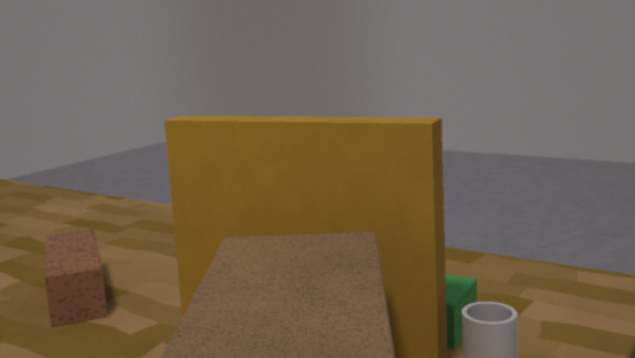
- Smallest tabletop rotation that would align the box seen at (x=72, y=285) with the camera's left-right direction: 69°
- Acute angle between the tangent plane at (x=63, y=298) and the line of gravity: 0°
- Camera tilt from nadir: 77°
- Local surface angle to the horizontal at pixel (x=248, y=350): 0°
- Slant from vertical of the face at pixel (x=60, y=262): 90°
